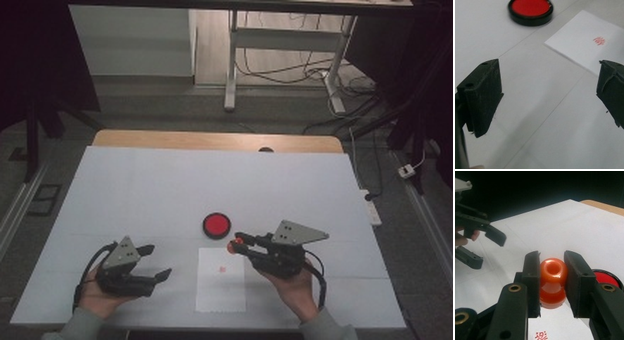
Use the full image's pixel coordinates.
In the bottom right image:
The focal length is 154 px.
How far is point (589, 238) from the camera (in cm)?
36.3
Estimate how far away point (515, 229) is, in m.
0.449
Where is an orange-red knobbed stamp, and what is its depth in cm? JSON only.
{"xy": [552, 282], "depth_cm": 9.1}
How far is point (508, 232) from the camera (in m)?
0.437
